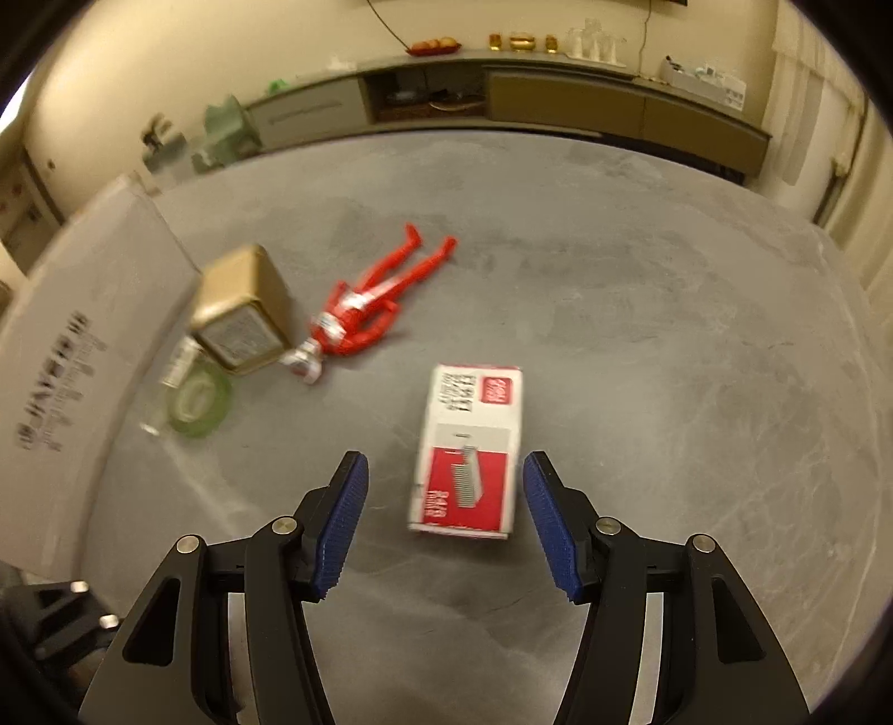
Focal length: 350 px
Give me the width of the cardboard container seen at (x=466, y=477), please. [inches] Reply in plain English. I'd put it at 1.4 in.
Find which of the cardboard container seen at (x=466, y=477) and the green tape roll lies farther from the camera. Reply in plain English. The green tape roll, I'd say.
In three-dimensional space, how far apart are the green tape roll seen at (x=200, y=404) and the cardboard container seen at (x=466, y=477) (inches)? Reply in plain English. About 6.6 in apart.
